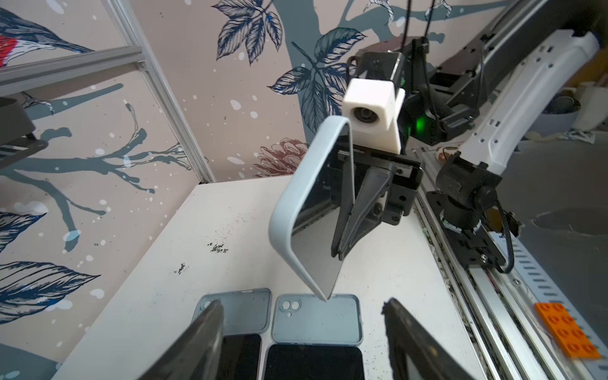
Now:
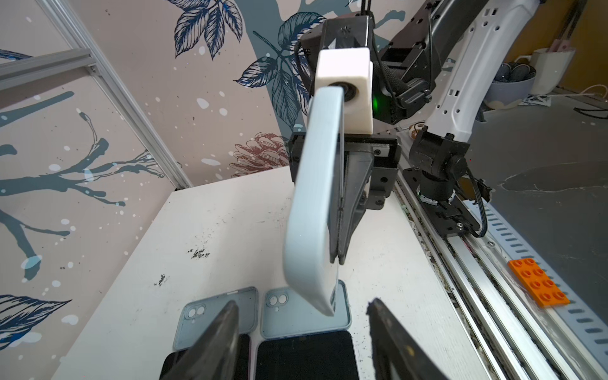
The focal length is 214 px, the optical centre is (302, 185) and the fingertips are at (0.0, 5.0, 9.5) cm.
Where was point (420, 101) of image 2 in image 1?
[463, 127]
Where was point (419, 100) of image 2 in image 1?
[462, 126]
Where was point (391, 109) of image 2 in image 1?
[432, 131]
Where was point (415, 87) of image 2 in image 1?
[460, 113]
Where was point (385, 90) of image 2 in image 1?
[429, 112]
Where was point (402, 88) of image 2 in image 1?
[447, 112]
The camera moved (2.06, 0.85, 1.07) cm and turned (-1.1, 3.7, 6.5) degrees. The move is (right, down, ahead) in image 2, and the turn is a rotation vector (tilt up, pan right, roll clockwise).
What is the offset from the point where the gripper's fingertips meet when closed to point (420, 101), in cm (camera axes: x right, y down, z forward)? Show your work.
Match in image 1: (463, 127)
Lens distortion: small, but non-square pixels can throw off triangulation
Estimated depth ~ 25.5 cm
Right of the camera ~ 14.1 cm
Down from the camera ~ -9.4 cm
Offset = (right, down, depth) - fingertips = (14.1, -9.4, 25.5) - (0.0, 5.0, 9.5) = (14.1, -14.4, 16.0) cm
Would the fingertips close on that exact spot? no
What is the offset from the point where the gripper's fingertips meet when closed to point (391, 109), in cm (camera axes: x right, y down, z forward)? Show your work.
Match in image 1: (432, 131)
Lens distortion: small, but non-square pixels can throw off triangulation
Estimated depth ~ 25.4 cm
Right of the camera ~ 10.5 cm
Down from the camera ~ -8.5 cm
Offset = (right, down, depth) - fingertips = (10.5, -8.5, 25.4) - (0.0, 5.0, 9.5) = (10.5, -13.5, 15.9) cm
Would the fingertips close on that exact spot? no
